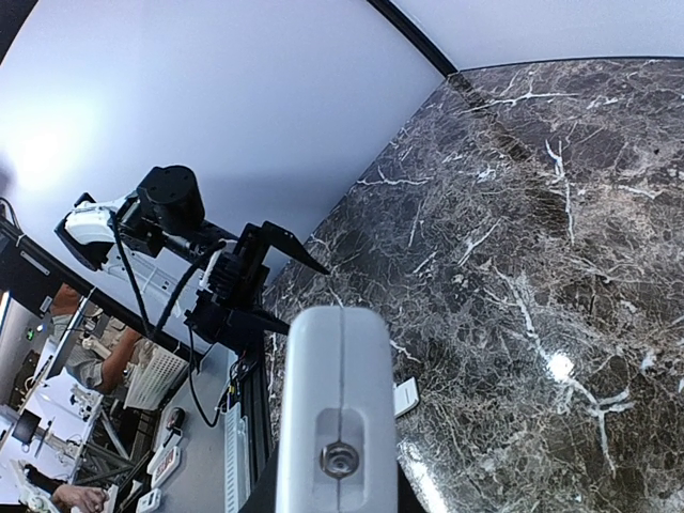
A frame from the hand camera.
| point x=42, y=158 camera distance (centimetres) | 68.7 |
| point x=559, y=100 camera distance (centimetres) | 39.1 |
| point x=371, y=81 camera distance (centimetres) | 78.4 |
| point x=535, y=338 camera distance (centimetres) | 26.2 |
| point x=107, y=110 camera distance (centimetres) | 69.0 |
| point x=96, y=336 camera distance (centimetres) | 101.0 |
